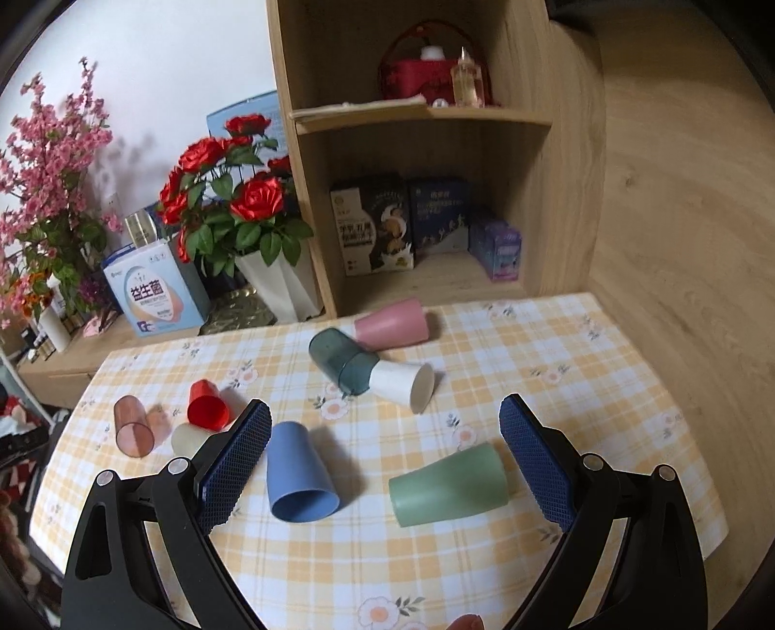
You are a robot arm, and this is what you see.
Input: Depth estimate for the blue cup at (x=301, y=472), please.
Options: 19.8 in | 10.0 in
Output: 10.0 in
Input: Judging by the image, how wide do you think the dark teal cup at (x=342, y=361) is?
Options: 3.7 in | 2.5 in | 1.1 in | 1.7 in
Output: 2.5 in
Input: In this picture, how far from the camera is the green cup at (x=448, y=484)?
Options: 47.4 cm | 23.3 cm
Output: 23.3 cm
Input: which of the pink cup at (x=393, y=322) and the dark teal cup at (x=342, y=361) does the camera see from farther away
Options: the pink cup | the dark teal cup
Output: the pink cup
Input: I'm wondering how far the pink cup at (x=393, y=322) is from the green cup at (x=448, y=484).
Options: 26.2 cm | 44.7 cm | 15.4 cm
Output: 26.2 cm
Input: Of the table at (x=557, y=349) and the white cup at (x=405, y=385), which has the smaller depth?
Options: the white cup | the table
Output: the white cup
